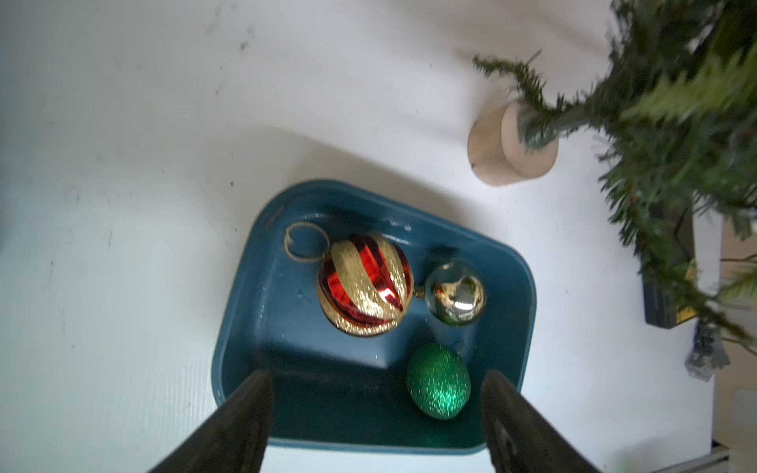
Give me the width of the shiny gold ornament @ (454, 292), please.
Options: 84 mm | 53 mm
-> 53 mm
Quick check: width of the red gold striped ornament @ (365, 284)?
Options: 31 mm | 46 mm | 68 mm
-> 68 mm
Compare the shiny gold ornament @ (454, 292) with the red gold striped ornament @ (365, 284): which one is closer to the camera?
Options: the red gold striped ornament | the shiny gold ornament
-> the red gold striped ornament
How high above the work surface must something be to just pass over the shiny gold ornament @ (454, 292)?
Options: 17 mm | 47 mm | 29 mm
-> 47 mm
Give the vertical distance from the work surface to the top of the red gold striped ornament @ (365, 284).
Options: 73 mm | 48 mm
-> 73 mm
